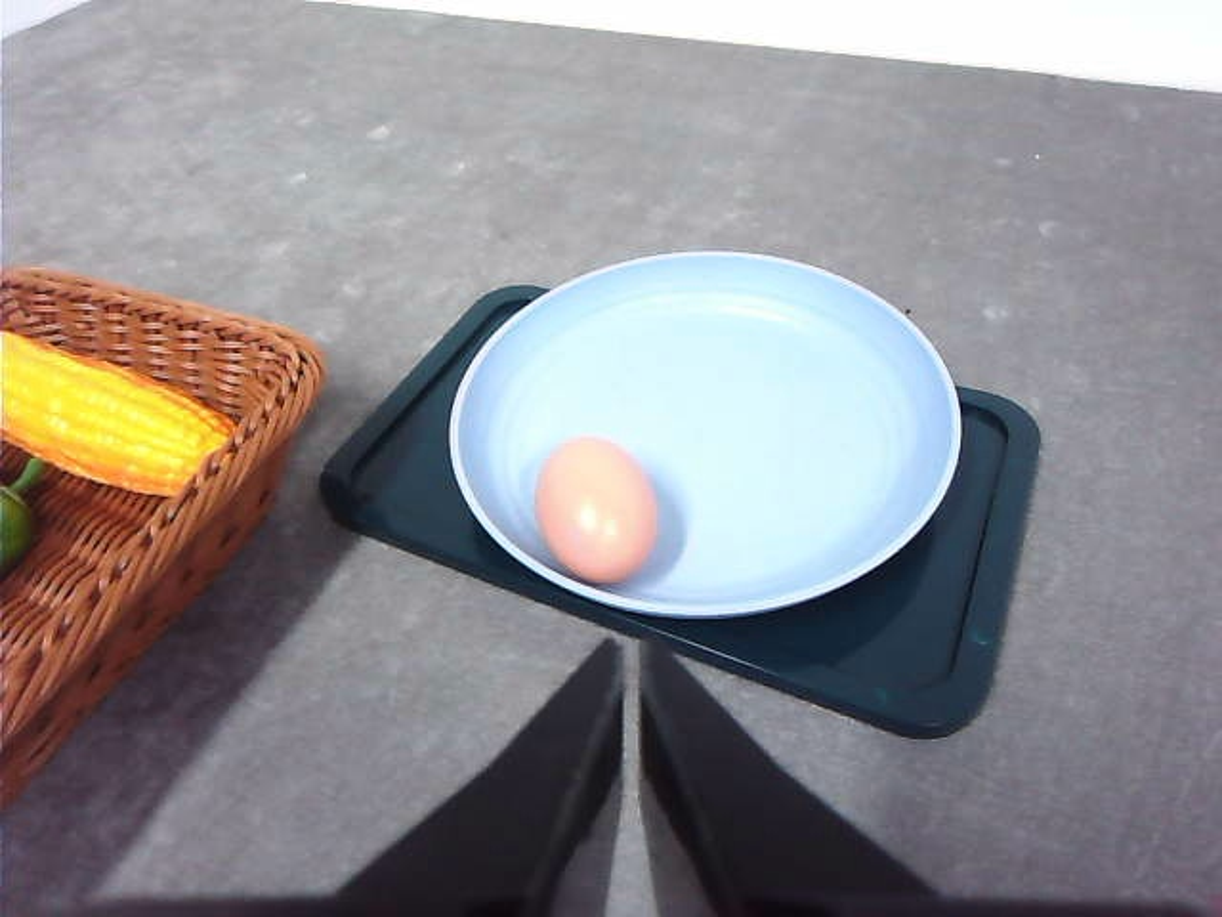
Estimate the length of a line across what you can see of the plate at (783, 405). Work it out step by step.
True span ≈ 19.3 cm
Opposite edges: (449, 434), (959, 434)
Span in pixels = 959 - 449 = 510 px
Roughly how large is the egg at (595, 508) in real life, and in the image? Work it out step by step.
True span ≈ 5.2 cm
Opposite edges: (595, 438), (595, 581)
Span in pixels = 581 - 438 = 143 px
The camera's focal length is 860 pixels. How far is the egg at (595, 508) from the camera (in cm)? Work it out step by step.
Depth = focal length * true span / span in pixels = 860 * 5.2 / 143 = 31.3 cm
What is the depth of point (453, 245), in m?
0.484
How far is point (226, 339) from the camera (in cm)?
34.6
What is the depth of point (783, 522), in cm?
32.7
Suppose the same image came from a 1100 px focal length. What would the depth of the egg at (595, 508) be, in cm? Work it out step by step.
Depth = focal length * true span / span in pixels = 1100 * 5.2 / 143 = 40.0 cm
